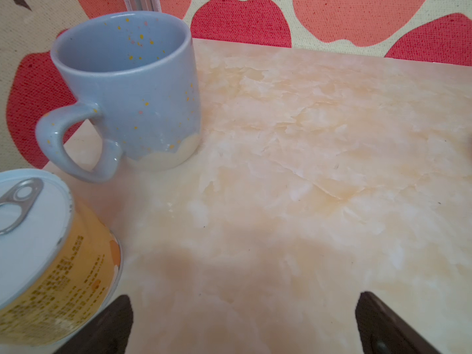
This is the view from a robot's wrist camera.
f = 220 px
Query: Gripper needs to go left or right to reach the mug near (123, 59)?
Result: Left
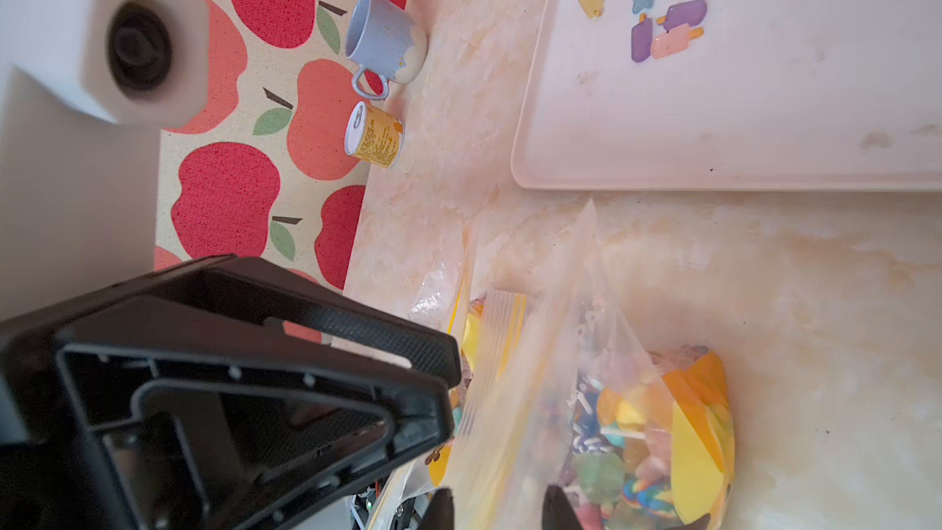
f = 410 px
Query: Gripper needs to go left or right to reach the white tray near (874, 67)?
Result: Right
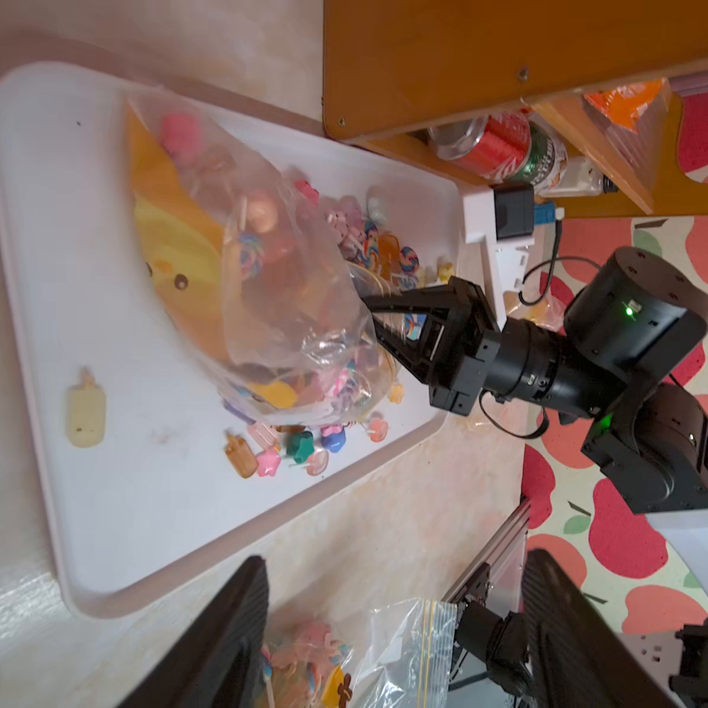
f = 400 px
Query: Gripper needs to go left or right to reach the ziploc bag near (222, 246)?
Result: Left
